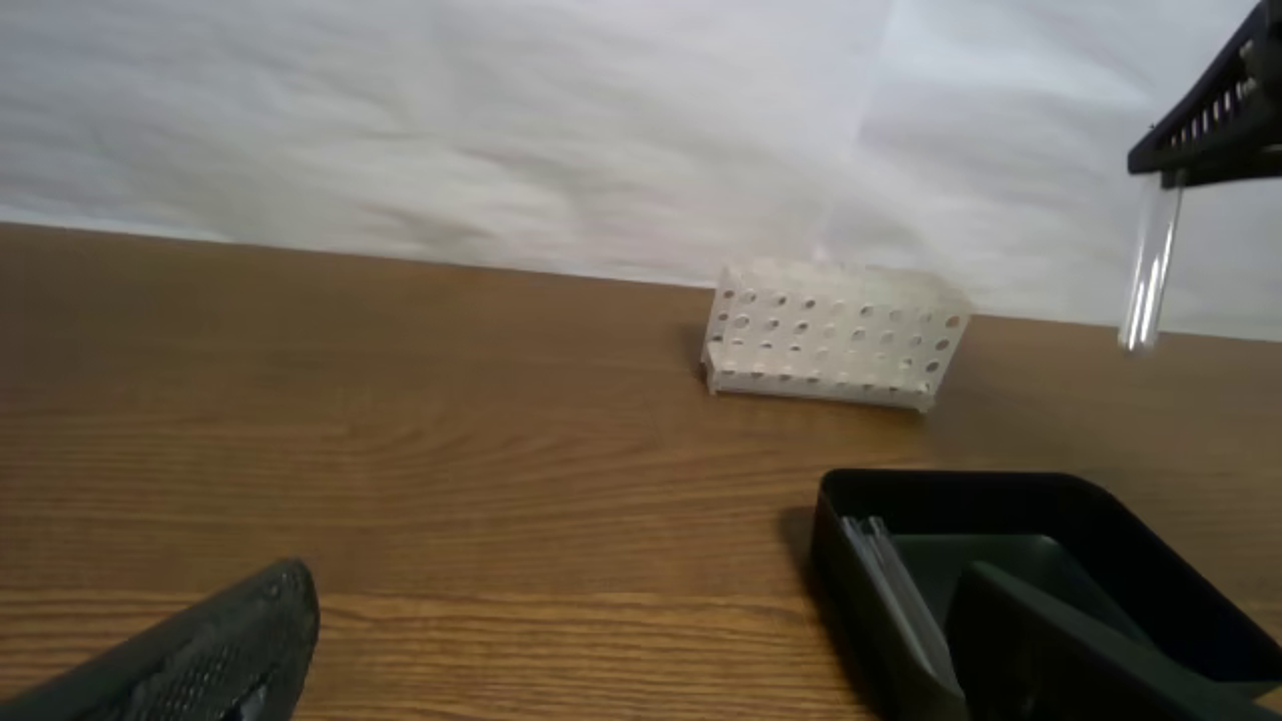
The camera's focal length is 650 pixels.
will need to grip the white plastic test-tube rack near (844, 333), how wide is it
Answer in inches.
I'd say 4.0 inches.
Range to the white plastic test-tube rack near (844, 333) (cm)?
It's about 49.0 centimetres away.
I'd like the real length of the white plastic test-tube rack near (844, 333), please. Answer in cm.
Looks like 19.2 centimetres.
